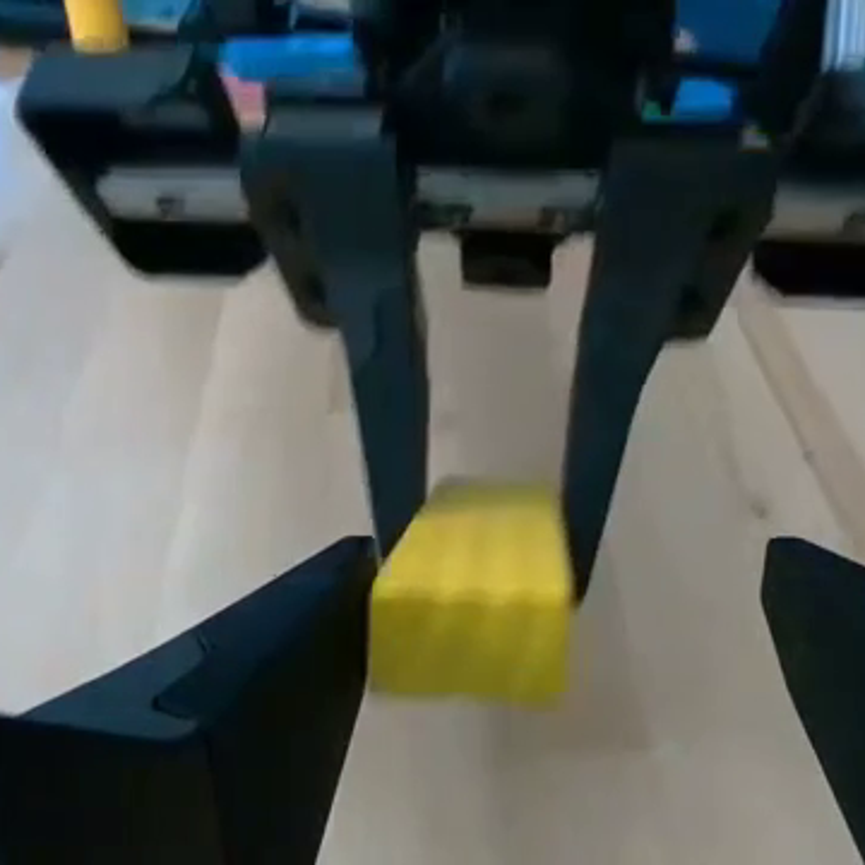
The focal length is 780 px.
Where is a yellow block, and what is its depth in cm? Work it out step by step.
Location: (472, 589)
Edge pixels: (376, 584), (571, 598)
Apparent size = sqrt((571 - 376)^2 + (598 - 584)^2) = 196 px
Physical size: about 2.5 cm
Distance from the camera = focal length * physical size / apparent size = 780 * 2.5 / 196 = 9.9 cm
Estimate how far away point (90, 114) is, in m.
0.14
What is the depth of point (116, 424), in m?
0.27
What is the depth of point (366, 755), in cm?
20.2
